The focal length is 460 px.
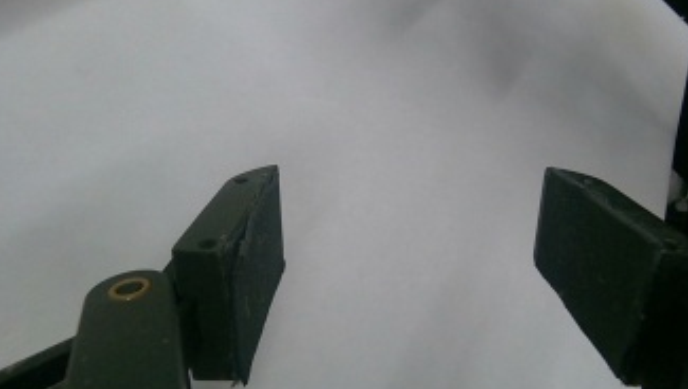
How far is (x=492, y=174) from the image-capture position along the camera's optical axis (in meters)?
0.214

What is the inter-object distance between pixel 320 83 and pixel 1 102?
0.355 feet

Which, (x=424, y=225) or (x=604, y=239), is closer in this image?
(x=604, y=239)

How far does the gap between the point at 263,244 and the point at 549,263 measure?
0.062 meters

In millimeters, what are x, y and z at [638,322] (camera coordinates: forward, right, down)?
(70, 47, 20)

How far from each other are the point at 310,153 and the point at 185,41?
6.3cm

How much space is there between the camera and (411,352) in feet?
0.528

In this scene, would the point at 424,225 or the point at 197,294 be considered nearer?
the point at 197,294

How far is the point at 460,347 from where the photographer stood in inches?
6.68

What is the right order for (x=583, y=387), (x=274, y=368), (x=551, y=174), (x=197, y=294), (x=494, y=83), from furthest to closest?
(x=494, y=83)
(x=583, y=387)
(x=274, y=368)
(x=551, y=174)
(x=197, y=294)

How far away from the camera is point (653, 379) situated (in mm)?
72

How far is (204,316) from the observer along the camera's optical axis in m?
0.070

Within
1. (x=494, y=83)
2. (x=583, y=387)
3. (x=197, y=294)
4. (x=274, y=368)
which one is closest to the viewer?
(x=197, y=294)

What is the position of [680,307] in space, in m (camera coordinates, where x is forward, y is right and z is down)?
(0.068, 0.052, 0.017)

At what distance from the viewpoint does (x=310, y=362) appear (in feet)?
0.476

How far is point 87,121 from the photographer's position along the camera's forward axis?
0.483 ft

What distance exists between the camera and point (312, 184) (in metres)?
0.172

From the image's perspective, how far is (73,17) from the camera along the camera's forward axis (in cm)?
16.0

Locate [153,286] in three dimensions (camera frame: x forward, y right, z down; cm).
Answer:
(6.9, -2.8, 1.4)

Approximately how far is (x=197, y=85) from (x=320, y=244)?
0.239ft

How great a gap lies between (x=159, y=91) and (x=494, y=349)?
156 mm

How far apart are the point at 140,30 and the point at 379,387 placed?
0.495 ft

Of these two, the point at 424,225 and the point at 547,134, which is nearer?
the point at 424,225
